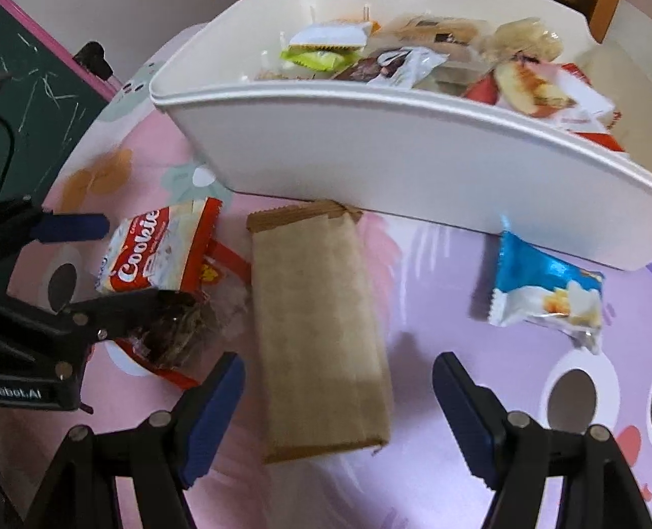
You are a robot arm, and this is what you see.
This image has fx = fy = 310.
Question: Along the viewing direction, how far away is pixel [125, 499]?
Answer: About 4.6 inches

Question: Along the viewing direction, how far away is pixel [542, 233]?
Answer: About 5.3 inches

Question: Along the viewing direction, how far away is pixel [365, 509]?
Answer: About 4.4 inches

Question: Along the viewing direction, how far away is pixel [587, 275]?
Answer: About 4.7 inches

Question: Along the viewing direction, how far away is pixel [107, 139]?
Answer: About 9.7 inches

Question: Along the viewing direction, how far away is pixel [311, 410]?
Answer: About 4.7 inches

